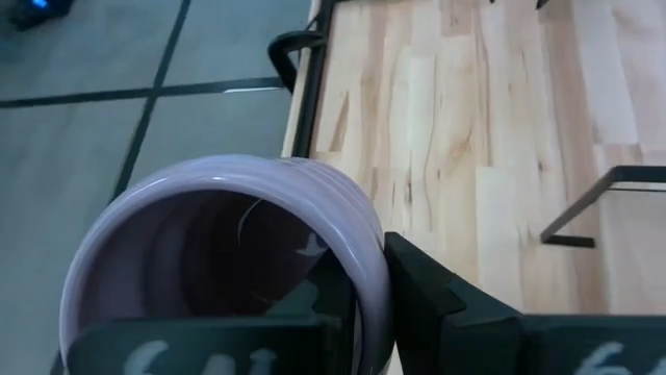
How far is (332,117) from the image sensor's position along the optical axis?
0.514 metres

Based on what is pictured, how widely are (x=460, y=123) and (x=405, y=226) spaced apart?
161mm

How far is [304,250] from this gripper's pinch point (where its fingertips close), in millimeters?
38

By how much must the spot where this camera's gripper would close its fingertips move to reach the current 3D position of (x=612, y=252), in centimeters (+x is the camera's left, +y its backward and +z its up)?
(-17.8, -11.7, -2.3)

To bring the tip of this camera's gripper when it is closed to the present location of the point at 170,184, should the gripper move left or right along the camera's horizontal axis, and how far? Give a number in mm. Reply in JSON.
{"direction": "left", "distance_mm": 50}

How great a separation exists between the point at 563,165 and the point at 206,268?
1.389 ft

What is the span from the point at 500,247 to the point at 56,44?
3236 millimetres

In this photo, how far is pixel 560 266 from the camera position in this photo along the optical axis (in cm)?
36.1

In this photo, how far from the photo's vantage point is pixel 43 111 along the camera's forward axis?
215.7cm

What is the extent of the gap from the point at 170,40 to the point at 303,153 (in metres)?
2.093

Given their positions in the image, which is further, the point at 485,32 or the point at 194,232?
the point at 485,32

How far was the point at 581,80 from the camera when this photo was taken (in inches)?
16.90

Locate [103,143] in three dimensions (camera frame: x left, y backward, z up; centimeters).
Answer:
(132.8, -190.5, 27.2)

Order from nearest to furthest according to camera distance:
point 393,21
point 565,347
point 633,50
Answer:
point 565,347 < point 633,50 < point 393,21

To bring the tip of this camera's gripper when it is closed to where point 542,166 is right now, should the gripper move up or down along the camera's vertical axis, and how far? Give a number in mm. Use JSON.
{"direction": "up", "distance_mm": 49}

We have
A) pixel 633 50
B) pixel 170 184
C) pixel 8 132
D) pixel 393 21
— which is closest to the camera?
pixel 170 184

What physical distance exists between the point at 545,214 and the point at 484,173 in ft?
0.269

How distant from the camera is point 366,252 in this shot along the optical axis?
79 mm

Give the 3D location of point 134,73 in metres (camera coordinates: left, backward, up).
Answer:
(1.248, -2.068, 0.727)

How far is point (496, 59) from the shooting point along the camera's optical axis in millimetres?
473

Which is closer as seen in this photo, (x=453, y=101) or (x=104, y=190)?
(x=453, y=101)

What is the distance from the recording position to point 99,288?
9.1 cm

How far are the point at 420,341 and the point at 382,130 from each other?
0.430 m

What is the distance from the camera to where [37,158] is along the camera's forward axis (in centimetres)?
200.1

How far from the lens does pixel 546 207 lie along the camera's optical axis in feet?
1.266

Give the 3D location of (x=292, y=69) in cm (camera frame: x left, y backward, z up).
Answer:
(7.5, -58.4, 21.1)

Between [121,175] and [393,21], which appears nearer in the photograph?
[393,21]
